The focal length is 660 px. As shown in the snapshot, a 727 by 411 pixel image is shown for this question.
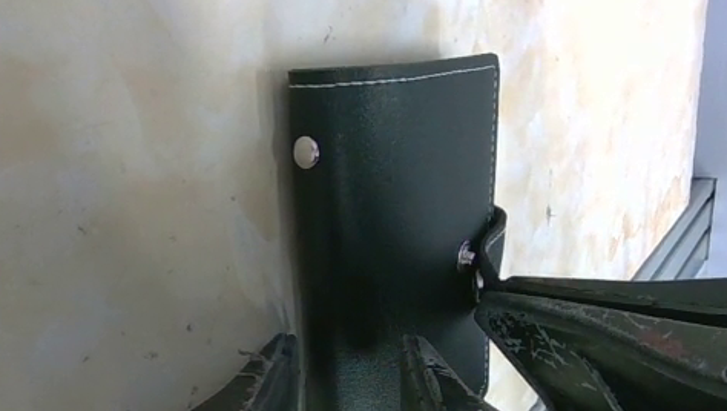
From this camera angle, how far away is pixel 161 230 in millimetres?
120

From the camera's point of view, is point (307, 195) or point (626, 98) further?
point (626, 98)

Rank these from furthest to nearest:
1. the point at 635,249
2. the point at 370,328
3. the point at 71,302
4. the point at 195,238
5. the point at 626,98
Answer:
the point at 635,249, the point at 626,98, the point at 370,328, the point at 195,238, the point at 71,302

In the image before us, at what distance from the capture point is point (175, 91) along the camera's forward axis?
0.120 m

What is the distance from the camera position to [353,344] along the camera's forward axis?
5.96 inches

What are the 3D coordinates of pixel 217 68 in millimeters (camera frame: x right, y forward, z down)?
(-28, 127, -26)

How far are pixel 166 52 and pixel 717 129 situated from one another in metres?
0.556

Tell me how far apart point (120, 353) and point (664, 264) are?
0.443 m

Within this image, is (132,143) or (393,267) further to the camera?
(393,267)

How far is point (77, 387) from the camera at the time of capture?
0.109 m

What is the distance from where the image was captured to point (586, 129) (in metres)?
0.304

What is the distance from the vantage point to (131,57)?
11.2 centimetres

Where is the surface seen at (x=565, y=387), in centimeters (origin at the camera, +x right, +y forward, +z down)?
(4.9, 16.0, 4.5)

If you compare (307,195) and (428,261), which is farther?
(428,261)

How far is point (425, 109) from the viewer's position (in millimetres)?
158

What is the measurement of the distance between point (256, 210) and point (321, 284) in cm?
2.2

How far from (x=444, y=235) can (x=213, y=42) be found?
0.076m

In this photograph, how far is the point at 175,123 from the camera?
121 millimetres

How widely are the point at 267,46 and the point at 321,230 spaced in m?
0.040

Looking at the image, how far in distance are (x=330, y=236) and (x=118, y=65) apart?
5.6 centimetres

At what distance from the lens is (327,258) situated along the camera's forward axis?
14.5cm

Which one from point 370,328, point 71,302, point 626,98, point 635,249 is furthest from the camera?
point 635,249

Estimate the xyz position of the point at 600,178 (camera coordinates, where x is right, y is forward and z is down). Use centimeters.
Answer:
(11.6, 33.1, -1.3)
